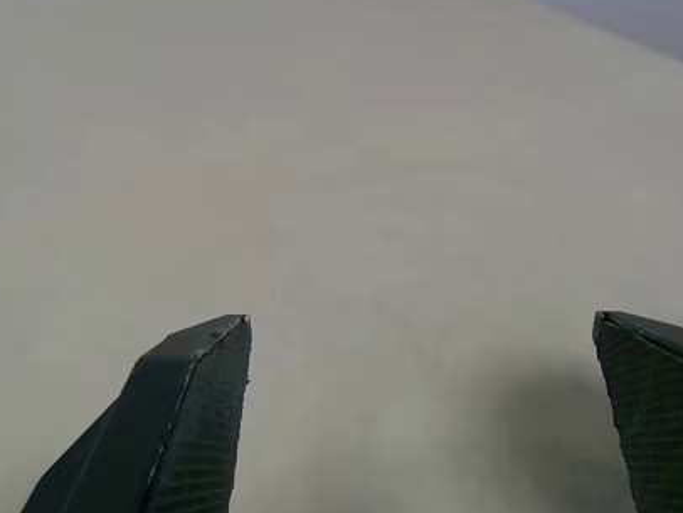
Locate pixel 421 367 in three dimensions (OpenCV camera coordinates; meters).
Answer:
(0.025, 0.034, 0.203)

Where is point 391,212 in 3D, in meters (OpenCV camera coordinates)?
(0.021, -0.018, 0.277)

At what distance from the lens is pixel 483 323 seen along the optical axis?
0.226 meters

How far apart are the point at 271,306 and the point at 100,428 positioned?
0.144m

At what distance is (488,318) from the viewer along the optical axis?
0.750ft

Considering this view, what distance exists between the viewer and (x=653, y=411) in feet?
0.274

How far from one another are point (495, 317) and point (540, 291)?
2.8cm

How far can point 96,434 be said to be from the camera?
6.9cm

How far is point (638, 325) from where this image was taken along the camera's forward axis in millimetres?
93

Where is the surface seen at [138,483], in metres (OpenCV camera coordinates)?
(-0.019, 0.021, 0.061)

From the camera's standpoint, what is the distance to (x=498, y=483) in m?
0.169

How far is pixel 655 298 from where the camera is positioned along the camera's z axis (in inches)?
9.91

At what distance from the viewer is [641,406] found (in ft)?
0.285

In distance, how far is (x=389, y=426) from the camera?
180mm
